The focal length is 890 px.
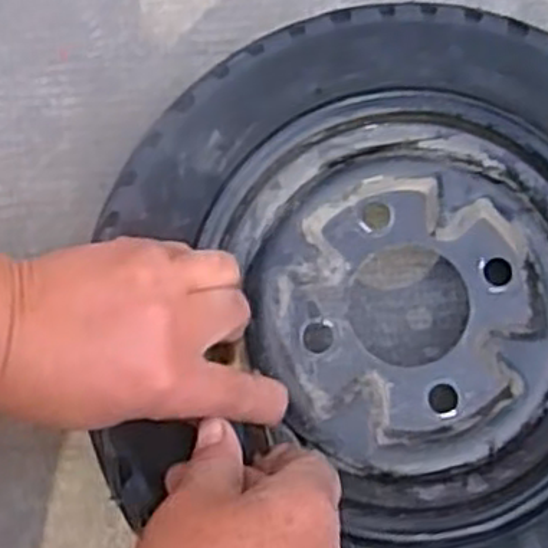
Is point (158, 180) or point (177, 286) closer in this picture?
point (177, 286)

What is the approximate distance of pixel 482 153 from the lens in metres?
0.464

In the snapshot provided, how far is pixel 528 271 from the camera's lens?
452 millimetres

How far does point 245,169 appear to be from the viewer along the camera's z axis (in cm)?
46.6

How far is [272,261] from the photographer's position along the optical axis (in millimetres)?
465

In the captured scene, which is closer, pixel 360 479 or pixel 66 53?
pixel 360 479

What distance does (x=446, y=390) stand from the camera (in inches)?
17.68

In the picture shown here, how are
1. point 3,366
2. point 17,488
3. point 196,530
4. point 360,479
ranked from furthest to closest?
point 17,488, point 360,479, point 3,366, point 196,530

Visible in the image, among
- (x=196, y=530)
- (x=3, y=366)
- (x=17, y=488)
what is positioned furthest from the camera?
(x=17, y=488)

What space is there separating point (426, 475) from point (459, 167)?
0.156m

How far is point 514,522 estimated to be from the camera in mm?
408

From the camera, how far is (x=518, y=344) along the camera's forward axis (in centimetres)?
44.5

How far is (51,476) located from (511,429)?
24.9 centimetres

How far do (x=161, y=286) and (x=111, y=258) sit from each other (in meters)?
0.027

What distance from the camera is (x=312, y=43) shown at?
18.22 inches

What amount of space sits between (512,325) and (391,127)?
0.122 m

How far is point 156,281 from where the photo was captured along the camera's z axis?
382 millimetres

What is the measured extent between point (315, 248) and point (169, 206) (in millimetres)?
78

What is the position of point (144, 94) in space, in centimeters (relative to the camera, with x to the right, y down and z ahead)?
(-8.0, -11.1, 55.3)

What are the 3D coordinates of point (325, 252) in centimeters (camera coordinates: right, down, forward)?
(2.7, -1.2, 46.9)

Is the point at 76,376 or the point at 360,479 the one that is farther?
the point at 360,479

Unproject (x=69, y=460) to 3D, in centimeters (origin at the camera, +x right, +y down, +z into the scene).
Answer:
(-10.9, 9.9, 51.8)

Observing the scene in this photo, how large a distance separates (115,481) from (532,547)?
190 millimetres
